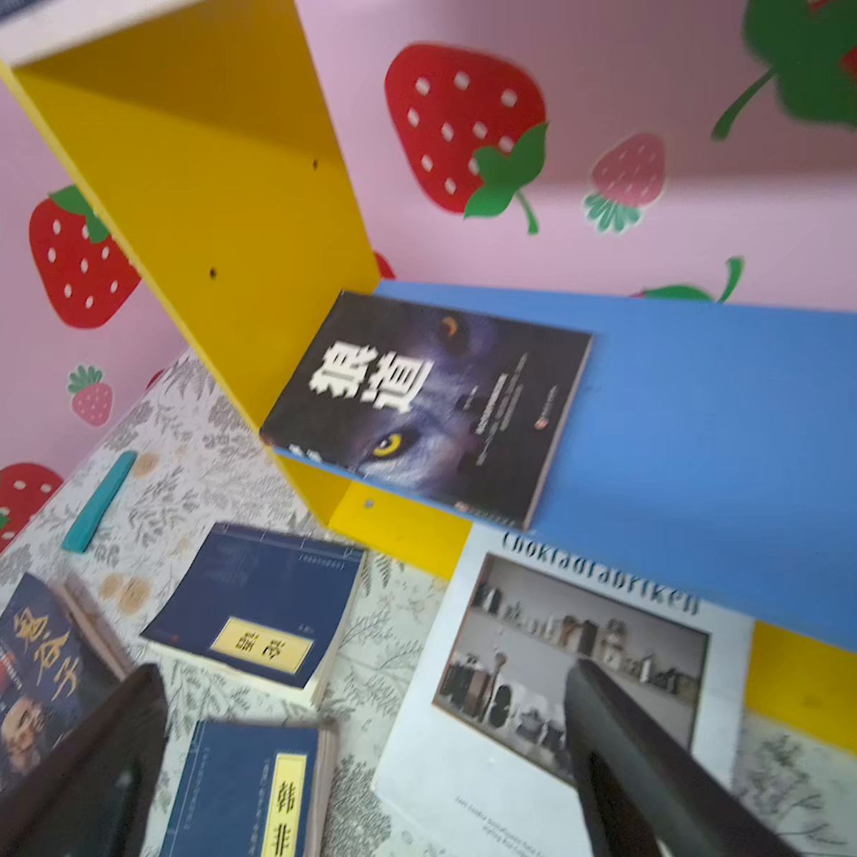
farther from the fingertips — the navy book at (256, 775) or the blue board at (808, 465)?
the navy book
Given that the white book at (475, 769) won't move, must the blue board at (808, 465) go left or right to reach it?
left
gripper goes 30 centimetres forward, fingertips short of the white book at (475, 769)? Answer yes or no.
no
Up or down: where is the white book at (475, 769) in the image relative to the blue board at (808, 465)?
down
